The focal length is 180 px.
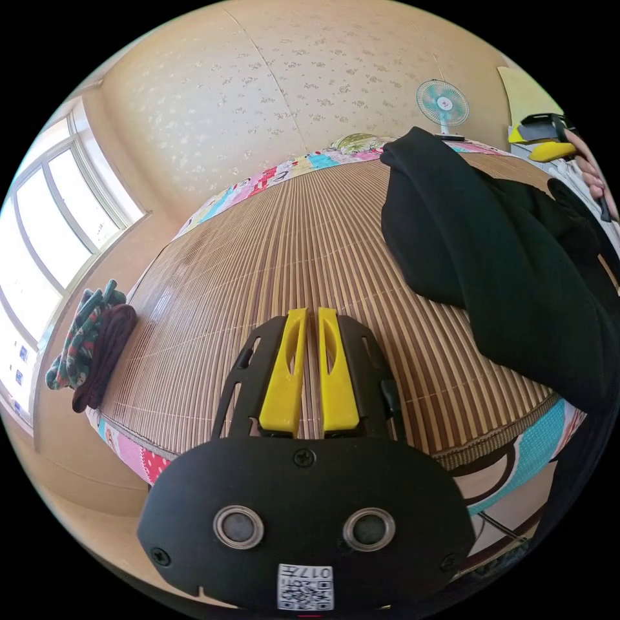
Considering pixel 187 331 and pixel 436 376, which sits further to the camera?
pixel 187 331

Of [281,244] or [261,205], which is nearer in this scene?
[281,244]

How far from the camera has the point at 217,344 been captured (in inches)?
8.72

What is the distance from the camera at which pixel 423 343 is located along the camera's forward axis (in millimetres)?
139

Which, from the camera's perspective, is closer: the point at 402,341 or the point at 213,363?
the point at 402,341

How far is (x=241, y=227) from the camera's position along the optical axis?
0.47 meters

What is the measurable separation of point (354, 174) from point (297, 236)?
15.84 inches

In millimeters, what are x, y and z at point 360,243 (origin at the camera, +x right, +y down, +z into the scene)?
(68, -106, 247)

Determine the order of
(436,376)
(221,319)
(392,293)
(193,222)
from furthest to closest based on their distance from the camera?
1. (193,222)
2. (221,319)
3. (392,293)
4. (436,376)

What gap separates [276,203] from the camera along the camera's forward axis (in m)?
0.49

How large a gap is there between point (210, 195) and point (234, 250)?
4.974ft

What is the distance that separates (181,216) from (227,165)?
66.7 cm

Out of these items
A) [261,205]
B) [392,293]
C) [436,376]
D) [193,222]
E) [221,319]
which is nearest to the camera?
[436,376]

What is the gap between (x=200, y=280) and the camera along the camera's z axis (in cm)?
36.2

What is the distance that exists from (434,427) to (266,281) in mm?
263

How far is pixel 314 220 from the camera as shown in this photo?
0.34 metres

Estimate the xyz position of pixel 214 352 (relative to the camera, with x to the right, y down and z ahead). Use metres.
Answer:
(-0.129, 0.047, 0.215)

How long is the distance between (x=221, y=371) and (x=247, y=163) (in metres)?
1.71

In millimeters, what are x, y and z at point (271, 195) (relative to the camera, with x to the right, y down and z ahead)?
(-154, -452, 581)

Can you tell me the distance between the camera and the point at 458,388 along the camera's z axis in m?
0.11

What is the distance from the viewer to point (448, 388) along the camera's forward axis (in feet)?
0.36

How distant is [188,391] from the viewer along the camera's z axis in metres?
0.19

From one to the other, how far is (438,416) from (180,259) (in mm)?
784
